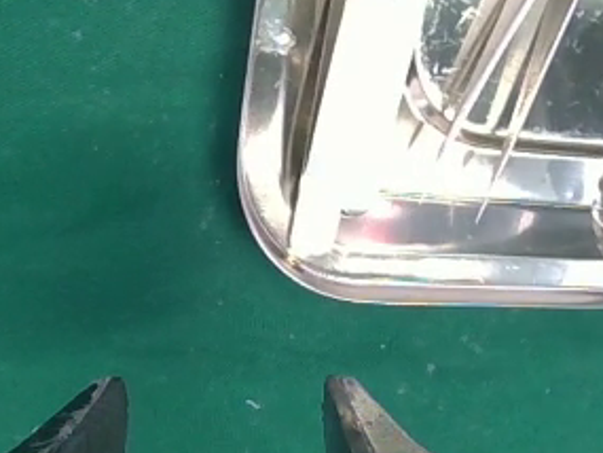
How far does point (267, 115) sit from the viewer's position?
175 mm

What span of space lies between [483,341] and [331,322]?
42 mm

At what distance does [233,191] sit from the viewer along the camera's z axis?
181 mm

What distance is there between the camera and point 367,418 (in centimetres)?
11.8

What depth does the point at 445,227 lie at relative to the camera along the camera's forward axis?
195mm

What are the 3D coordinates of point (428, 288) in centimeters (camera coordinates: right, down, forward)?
(3.0, 1.5, 19.8)

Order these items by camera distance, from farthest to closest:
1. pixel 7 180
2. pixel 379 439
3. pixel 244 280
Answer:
pixel 244 280 → pixel 7 180 → pixel 379 439

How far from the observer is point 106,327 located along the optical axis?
182mm

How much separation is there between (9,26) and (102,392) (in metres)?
0.075

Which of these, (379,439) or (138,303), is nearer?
(379,439)

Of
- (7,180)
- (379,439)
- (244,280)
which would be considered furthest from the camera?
(244,280)

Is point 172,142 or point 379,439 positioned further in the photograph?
point 172,142

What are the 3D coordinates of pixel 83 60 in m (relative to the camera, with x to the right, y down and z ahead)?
(-0.043, -0.033, 0.163)

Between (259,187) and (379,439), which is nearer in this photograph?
(379,439)

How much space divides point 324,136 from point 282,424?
72 millimetres

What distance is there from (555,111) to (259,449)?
0.354ft

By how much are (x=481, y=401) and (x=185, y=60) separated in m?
0.117

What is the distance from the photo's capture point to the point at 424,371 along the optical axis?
20.9cm

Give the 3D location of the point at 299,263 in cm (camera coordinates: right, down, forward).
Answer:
(-0.1, 0.8, 18.7)

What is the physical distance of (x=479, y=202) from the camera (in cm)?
19.6

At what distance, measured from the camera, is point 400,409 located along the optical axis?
0.211 metres

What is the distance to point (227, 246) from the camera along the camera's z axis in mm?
184

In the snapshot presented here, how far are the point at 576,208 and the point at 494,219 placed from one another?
0.023 meters
